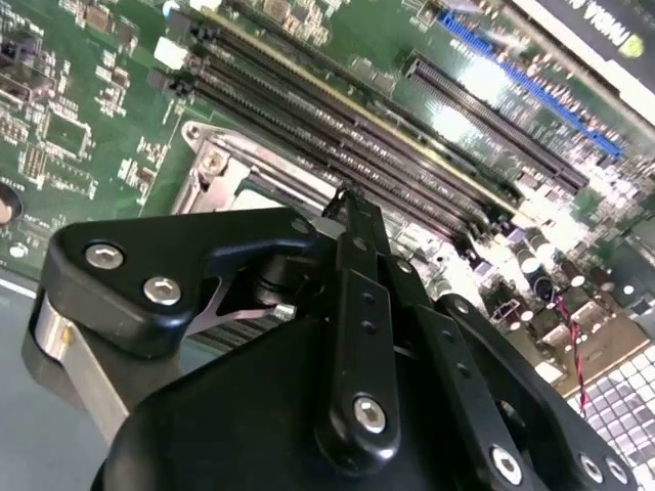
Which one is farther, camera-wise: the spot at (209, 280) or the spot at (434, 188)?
spot at (434, 188)
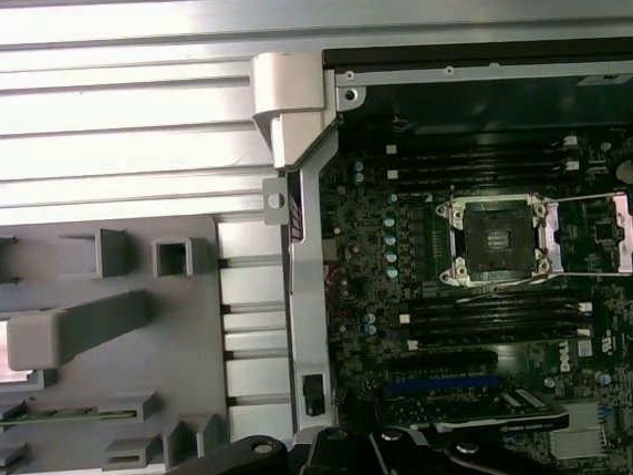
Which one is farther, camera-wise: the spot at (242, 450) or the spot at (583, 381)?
spot at (583, 381)
